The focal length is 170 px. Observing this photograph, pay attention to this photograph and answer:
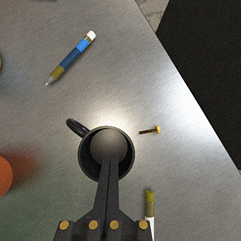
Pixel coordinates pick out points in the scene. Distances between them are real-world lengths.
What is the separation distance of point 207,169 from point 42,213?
28.0 cm

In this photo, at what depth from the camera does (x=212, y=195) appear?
290mm

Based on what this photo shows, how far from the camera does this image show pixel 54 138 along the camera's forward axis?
287 mm

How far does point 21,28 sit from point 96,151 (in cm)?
24.0

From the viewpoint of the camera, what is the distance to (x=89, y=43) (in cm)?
29.8

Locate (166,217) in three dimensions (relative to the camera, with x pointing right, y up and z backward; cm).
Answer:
(7.6, -16.0, -28.5)

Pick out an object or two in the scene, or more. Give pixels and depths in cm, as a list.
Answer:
- mug [102,148]: 28.4 cm
- marker [149,209]: 27.1 cm
- bolt [151,130]: 28.3 cm

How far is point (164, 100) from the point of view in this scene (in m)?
0.30

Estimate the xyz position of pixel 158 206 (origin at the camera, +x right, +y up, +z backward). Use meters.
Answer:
(0.063, -0.143, -0.286)

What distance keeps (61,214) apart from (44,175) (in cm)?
6.7

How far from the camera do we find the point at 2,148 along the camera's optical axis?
28.3 centimetres

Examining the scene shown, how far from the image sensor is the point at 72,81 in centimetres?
29.3

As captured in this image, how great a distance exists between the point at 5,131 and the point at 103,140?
15.7 centimetres

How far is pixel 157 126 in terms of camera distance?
0.28 m

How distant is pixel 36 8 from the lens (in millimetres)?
298
